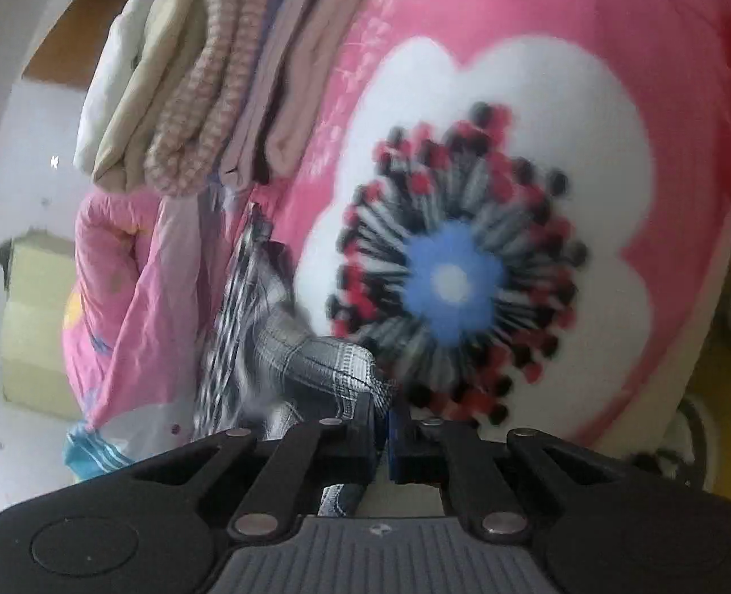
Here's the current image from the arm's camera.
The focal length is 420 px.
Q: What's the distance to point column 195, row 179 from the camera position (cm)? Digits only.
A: 34.6
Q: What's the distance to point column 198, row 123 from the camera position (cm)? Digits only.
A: 33.1
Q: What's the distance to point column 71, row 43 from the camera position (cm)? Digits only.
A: 174.3
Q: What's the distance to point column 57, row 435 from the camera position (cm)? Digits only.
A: 199.7
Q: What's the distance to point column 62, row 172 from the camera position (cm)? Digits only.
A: 216.1
